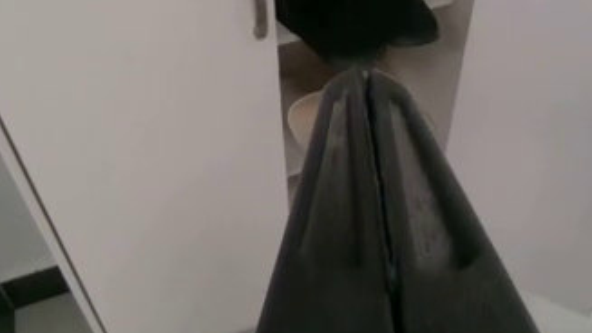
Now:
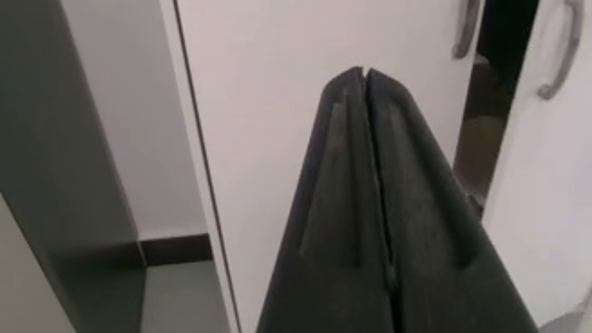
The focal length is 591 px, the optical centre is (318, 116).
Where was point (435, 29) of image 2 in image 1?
[232, 15]
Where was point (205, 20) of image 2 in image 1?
out of view
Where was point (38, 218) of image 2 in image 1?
out of view
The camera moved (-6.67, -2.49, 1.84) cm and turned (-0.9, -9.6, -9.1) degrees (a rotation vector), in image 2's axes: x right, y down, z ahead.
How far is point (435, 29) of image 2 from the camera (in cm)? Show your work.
Same point in image 1: (232, 15)
Lens distortion: small
Without the rotation = (232, 15) rotated by (0.9, 9.6, 9.1) degrees = (349, 2)
Shift in x = 349 − 435 = -86 px
Pixels from centre = 349 − 318 = 31 px
Depth = (focal length × move right − pixels from centre × move ahead) / shift = (591 × (-6.67) − 31 × 1.84) / (-86) = (-3941.97 − 57.04) / (-86) = -3999.01 / (-86) = 46.5 cm
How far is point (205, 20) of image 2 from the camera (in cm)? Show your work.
Same point in image 1: out of view, so can't triangulate
Estimated depth ≈ 42.3 cm
